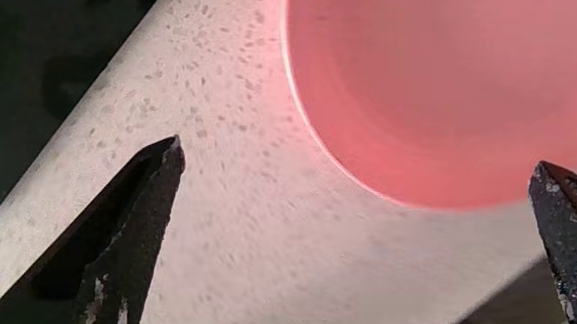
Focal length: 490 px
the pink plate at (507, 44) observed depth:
0.242 metres
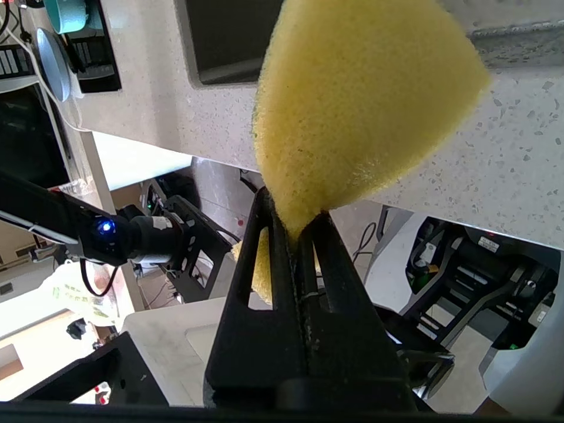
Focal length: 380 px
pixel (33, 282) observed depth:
3.007 metres
